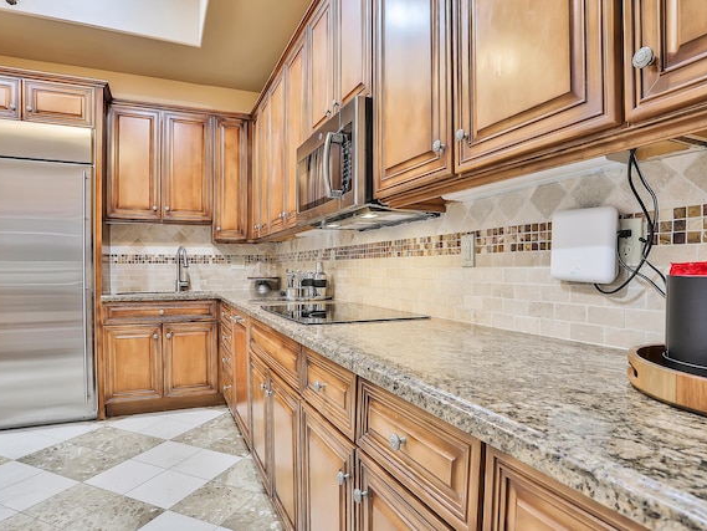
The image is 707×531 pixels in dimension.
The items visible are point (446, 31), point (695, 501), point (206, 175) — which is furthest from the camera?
point (206, 175)

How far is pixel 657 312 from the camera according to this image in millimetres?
977

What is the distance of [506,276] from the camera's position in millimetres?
1383

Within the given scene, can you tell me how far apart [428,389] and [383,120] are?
103 centimetres

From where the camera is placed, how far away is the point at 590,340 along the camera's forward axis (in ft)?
3.68

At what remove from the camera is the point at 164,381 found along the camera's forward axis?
306cm

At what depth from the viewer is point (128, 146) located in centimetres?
317

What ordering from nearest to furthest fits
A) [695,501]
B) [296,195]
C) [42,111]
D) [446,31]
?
[695,501] → [446,31] → [296,195] → [42,111]

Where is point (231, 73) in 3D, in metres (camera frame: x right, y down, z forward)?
(-1.01, -1.58, 3.46)

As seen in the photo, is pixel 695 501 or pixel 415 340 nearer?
pixel 695 501

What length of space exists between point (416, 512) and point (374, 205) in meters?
1.04

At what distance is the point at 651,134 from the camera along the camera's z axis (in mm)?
736

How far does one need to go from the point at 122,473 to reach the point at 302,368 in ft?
4.83

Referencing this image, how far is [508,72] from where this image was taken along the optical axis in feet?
3.10

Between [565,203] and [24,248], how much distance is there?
10.2 feet

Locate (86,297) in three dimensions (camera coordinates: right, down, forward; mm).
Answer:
(-1803, 218, 2799)

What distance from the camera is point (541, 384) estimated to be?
0.74 m

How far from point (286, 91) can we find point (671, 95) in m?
2.13

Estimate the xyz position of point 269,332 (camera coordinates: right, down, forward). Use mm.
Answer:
(-360, 285, 1782)

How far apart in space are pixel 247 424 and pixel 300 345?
1.14 meters

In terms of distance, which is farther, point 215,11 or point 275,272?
point 275,272

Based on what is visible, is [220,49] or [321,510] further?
[220,49]

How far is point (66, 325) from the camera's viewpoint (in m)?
2.77
